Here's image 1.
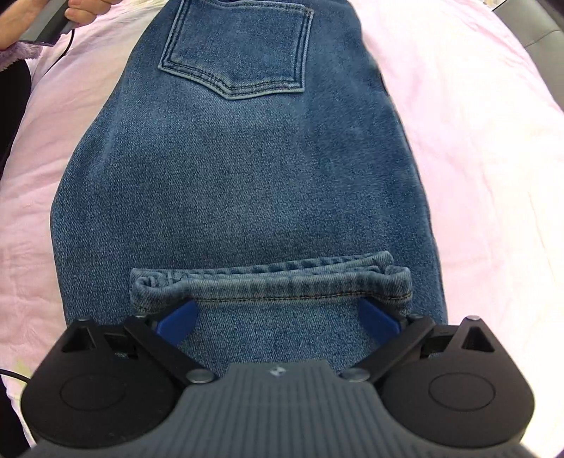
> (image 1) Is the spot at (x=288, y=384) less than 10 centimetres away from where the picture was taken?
Yes.
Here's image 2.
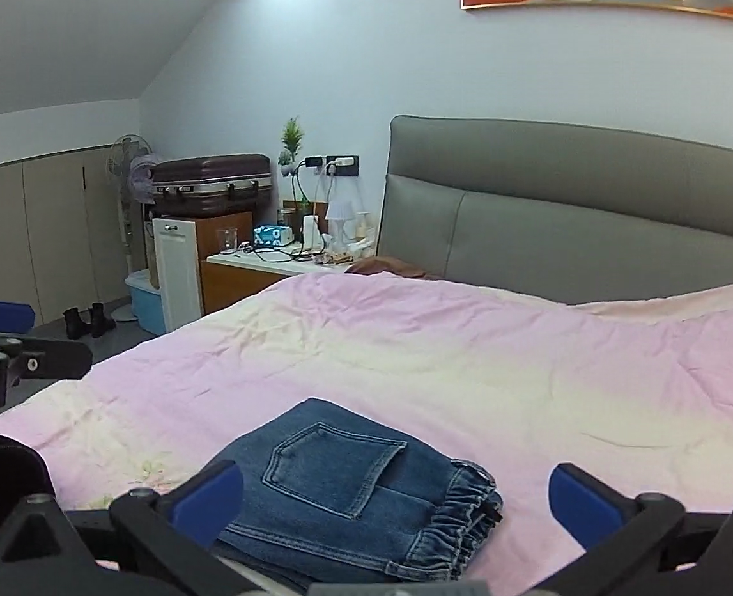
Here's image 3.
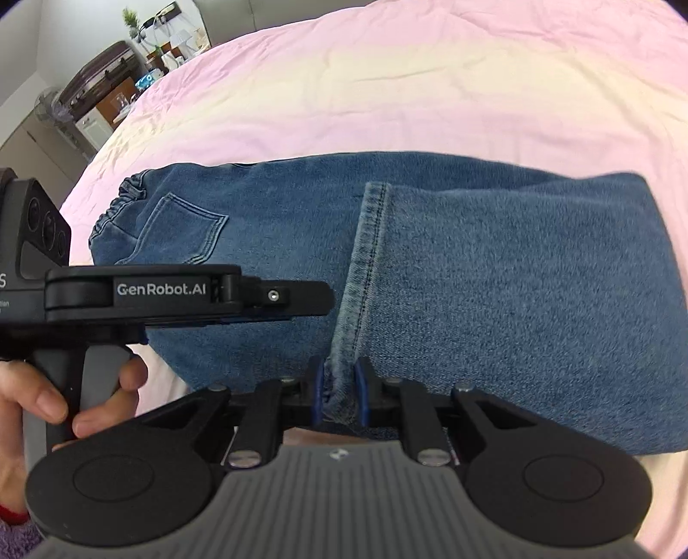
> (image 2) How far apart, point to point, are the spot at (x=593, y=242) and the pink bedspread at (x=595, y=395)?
Roughly 61.1 centimetres.
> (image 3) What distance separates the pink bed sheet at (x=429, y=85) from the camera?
Roughly 36.2 centimetres.
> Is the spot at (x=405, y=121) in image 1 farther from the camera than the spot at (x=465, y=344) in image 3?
Yes.
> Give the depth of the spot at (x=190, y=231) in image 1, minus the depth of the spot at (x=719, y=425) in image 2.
-44.2 centimetres.
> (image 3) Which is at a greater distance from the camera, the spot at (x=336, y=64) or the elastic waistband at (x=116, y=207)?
The spot at (x=336, y=64).
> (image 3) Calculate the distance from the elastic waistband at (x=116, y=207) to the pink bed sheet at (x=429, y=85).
Roughly 48.7 centimetres.
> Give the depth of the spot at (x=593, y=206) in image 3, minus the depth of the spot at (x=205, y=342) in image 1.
4.1 centimetres.
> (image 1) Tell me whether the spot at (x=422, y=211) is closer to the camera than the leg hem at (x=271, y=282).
No.
